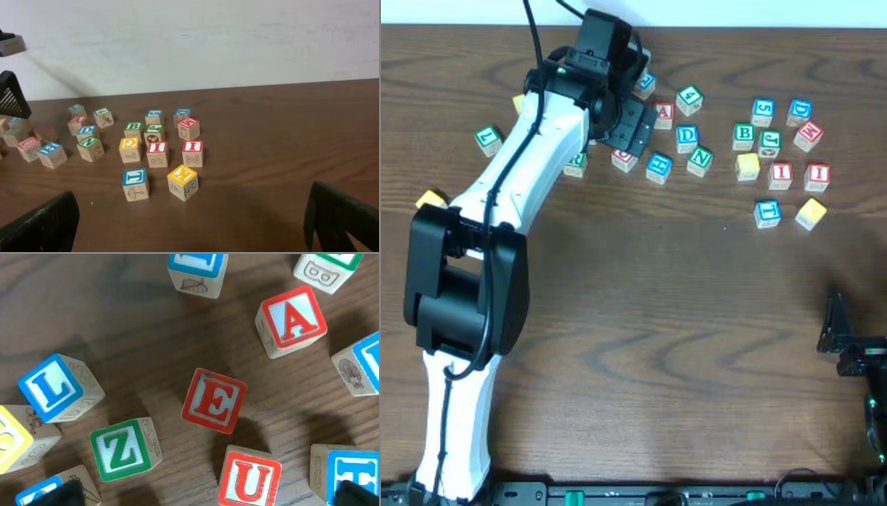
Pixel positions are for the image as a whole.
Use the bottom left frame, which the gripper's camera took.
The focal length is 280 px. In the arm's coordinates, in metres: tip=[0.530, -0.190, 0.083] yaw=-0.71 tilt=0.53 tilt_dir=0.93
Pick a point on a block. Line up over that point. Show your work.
Block: pixel (294, 323)
Where the gripper would land: (210, 460)
Gap right in the picture: about 0.046 m
Gap up in the picture: about 0.080 m
Picture right, in the arm's axes = (cos(yaw), sin(yaw)) = (cos(-0.71), sin(-0.71)) = (0.758, -0.652)
Picture up, in the arm's axes = (-sin(yaw), cos(yaw)) = (0.652, 0.758)
Move = gap right * picture right + gap up * picture up = 0.046 * (0.758, -0.652) + 0.080 * (0.652, 0.758) = (0.087, 0.031) m
Target = tip + move = (0.530, -0.190) + (0.087, 0.031) = (0.617, -0.159) m
Distance to move = sqrt(0.087^2 + 0.031^2) = 0.092 m
Lined up already (within 0.02 m)? 0.092 >= 0.02, so no
